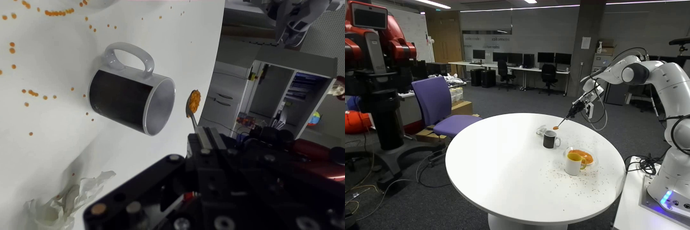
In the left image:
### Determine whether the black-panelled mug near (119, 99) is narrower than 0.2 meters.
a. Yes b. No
a

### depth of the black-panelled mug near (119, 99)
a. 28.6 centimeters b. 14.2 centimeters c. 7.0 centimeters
a

